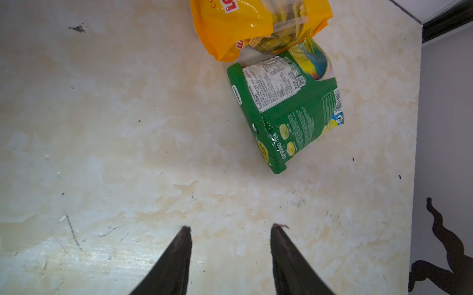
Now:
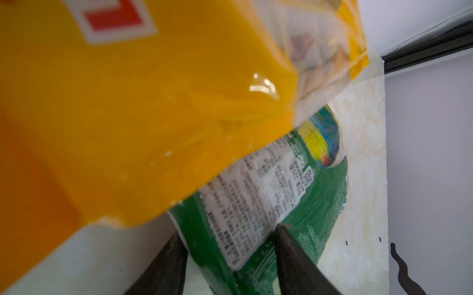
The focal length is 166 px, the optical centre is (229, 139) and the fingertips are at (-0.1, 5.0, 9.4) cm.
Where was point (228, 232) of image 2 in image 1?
[257, 95]
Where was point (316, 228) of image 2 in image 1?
[307, 109]
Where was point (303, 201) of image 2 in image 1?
[299, 93]
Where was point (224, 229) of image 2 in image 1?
[255, 93]
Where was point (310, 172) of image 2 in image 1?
[302, 78]
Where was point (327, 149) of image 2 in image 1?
[315, 69]
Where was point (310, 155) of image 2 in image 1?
[301, 70]
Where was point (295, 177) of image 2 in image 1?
[292, 78]
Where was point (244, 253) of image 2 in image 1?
[264, 105]
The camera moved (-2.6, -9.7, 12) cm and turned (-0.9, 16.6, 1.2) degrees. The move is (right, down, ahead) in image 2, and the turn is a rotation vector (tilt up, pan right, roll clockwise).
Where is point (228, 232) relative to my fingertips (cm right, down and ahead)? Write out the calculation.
Same point in image 1: (257, 95)
Lens distortion: small, but non-square pixels can throw off triangulation
Depth ≈ 8.0 cm
Right of the camera ≈ 0.0 cm
Down from the camera ≈ 4.2 cm
Offset = (right, down, depth) - fingertips = (0.0, 4.2, 8.0) - (-0.1, 5.0, 9.4) = (0.1, -0.8, -1.4) cm
Is that point where the fingertips would close? maybe
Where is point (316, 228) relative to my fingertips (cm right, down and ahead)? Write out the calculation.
Same point in image 1: (307, 109)
Lens distortion: small
Corrected for the turn = (307, 109) rotated by (0.9, -16.6, -1.2) degrees = (254, 108)
Disparity in y = 108 - 228 = -120 px
Pixels from centre = 108 - 139 = -31 px
Depth = (focal length * move down - pixels from centre * move ahead) / disparity = (166 * (-9.7) - (-31) * 12) / (-120) = (-1610.2 - (-372)) / (-120) = -1238.2 / (-120) = 10.3 cm
Right of the camera ≈ 5.4 cm
Down from the camera ≈ 5.2 cm
Offset = (right, down, depth) - fingertips = (5.4, 5.2, 10.3) - (-0.1, 5.0, 9.4) = (5.5, 0.2, 0.9) cm
Is that point where the fingertips would close? no
